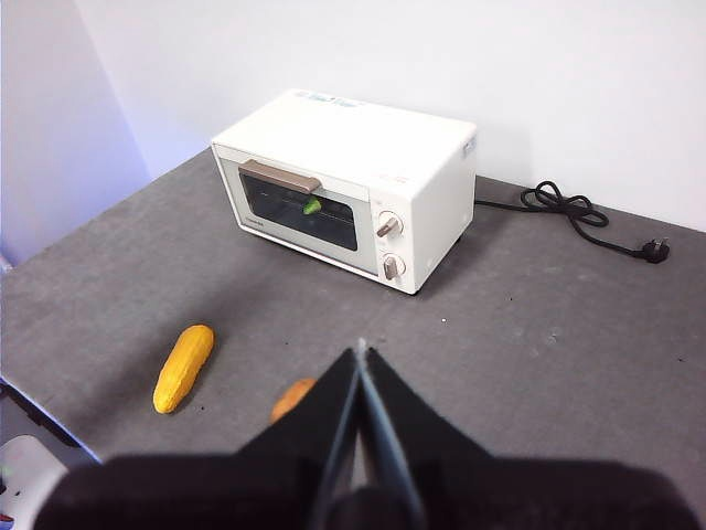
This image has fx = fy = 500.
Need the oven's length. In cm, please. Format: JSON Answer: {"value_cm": 42.5}
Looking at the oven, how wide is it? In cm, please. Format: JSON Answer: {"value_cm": 26.5}
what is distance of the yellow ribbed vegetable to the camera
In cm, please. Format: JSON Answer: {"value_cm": 66.1}
